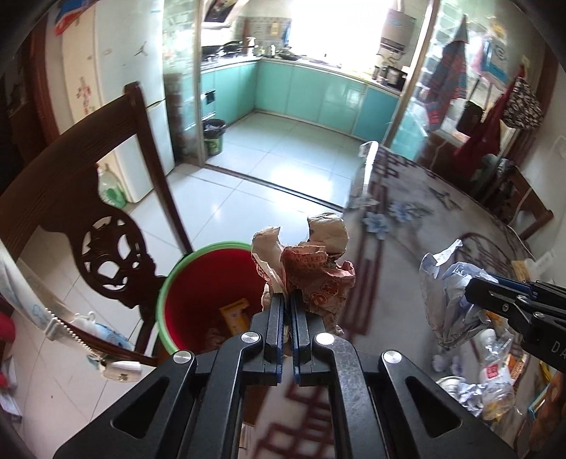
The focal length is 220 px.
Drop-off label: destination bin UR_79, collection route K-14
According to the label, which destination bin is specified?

UR_79

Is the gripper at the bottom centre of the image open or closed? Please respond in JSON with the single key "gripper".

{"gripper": "closed"}

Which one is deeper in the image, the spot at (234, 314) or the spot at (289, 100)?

the spot at (289, 100)

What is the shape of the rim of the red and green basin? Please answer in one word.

Round

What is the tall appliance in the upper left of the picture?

A white refrigerator

